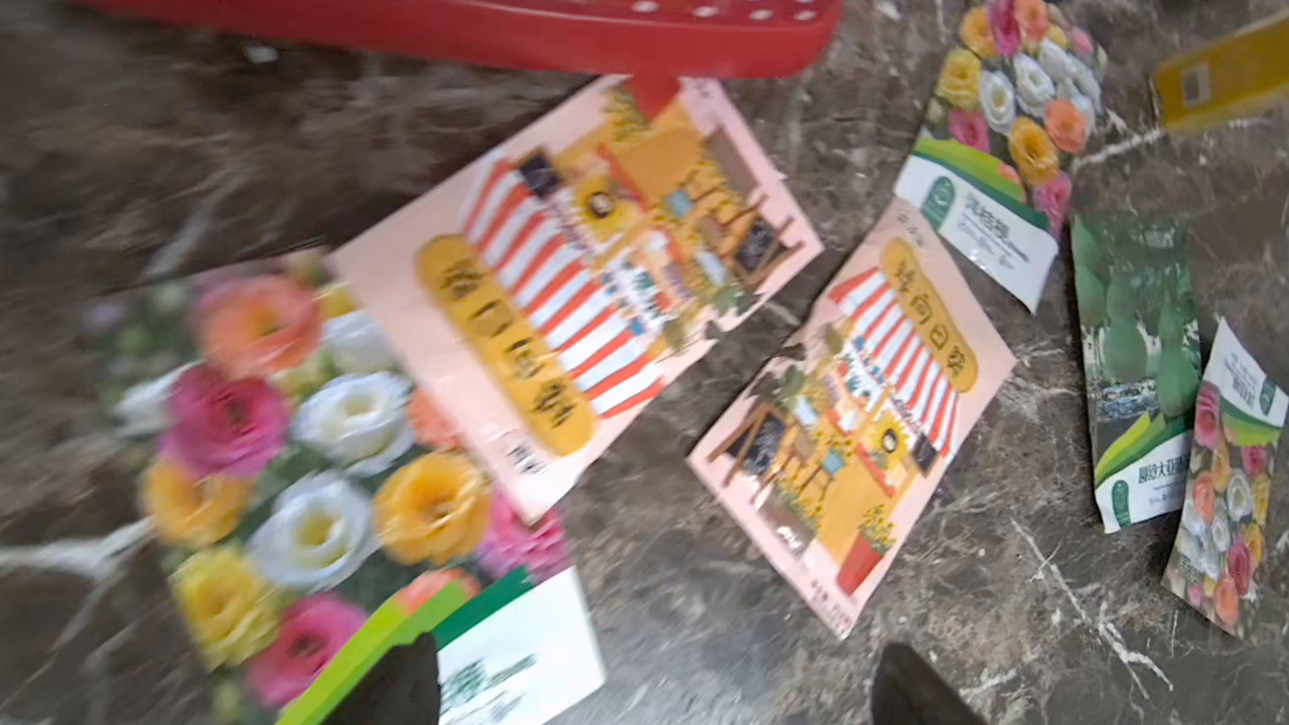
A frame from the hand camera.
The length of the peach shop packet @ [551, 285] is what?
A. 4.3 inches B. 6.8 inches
B
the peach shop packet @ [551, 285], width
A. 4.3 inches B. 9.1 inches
A
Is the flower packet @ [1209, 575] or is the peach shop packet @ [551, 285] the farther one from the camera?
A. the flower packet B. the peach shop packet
A
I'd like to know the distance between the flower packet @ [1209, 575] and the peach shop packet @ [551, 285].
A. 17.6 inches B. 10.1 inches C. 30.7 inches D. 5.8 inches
A
